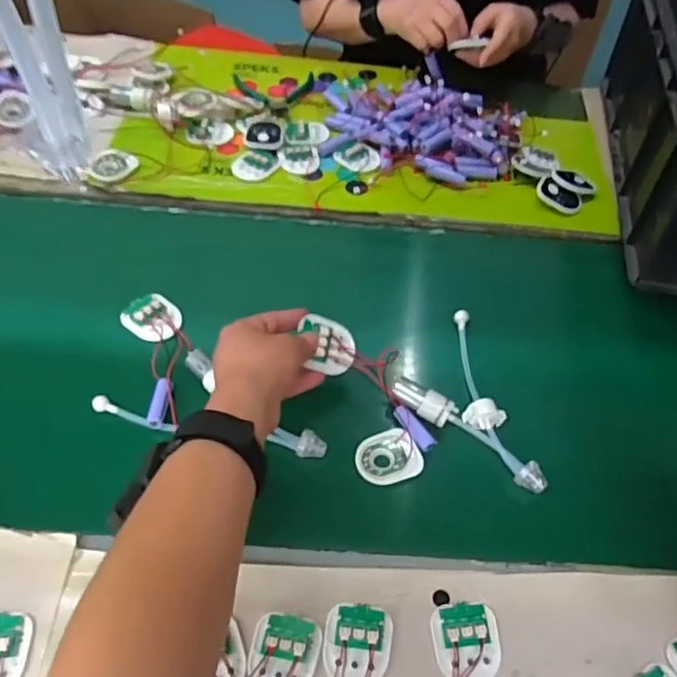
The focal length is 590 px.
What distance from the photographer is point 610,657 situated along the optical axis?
413 mm

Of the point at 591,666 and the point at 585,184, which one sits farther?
the point at 585,184

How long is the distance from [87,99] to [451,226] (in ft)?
1.700

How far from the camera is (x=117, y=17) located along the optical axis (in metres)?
2.199

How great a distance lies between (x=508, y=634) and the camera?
42.1 centimetres

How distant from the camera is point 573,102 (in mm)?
939

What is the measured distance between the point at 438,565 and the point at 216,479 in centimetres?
23.0

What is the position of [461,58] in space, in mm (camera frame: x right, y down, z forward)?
(178, -396, 871)

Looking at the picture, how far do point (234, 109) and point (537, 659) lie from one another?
2.460 ft

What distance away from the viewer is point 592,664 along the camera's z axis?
411 millimetres

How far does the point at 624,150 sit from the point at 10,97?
0.815m

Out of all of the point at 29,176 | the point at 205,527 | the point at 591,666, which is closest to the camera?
the point at 205,527

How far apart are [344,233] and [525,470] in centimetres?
36.1

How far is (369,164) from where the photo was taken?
2.546ft

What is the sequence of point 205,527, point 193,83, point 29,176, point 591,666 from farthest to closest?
point 193,83 → point 29,176 → point 591,666 → point 205,527

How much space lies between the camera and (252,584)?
1.430 feet

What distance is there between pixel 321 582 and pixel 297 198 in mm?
464

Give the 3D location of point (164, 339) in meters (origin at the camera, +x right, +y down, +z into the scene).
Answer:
(-0.168, 0.003, 0.585)

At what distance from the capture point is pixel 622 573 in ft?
1.478

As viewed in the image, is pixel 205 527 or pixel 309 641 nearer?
pixel 205 527

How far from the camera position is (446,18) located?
829 millimetres

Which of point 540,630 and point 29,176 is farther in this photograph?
point 29,176

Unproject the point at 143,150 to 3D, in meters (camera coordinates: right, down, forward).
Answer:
(-0.242, -0.232, 0.776)
